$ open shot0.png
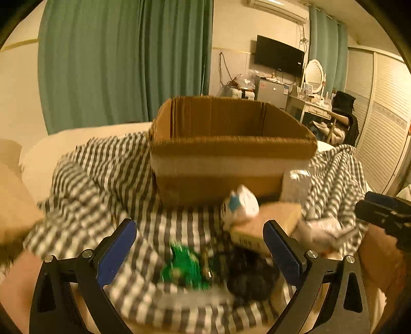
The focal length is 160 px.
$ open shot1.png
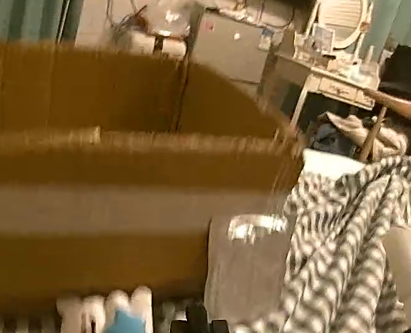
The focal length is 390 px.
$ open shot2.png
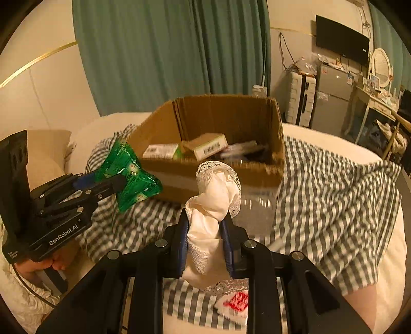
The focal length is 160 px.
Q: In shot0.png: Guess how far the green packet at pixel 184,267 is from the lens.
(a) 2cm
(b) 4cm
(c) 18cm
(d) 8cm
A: (c)
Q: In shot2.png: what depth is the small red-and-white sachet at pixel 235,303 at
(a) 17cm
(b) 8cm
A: (a)
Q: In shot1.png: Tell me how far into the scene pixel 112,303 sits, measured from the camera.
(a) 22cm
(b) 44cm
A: (a)
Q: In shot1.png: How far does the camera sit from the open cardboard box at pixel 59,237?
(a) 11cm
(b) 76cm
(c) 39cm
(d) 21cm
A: (d)
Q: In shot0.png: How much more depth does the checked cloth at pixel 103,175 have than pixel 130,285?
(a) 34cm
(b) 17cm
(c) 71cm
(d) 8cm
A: (b)
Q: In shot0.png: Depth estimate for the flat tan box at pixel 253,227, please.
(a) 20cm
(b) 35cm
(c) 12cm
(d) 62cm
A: (a)
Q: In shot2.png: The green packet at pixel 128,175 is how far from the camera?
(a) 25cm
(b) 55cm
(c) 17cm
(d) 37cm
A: (c)
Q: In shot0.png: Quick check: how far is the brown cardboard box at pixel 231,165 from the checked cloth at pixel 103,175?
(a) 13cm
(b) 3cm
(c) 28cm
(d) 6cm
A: (c)
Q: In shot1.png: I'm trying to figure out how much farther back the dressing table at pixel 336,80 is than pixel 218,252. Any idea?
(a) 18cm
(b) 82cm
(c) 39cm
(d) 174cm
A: (d)
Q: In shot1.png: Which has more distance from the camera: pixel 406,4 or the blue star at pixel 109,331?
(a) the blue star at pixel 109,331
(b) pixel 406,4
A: (b)
